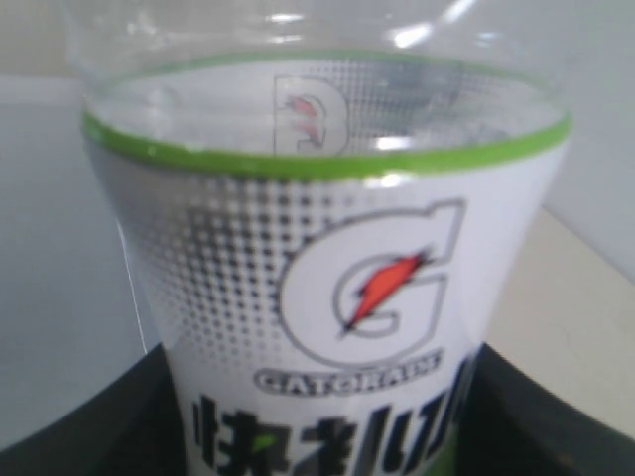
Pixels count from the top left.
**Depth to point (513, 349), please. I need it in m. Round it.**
0.24m

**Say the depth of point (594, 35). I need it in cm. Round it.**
31cm

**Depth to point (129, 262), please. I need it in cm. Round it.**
22cm

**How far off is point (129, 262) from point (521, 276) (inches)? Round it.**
8in

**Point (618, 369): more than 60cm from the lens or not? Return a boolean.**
false

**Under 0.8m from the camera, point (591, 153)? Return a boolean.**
true

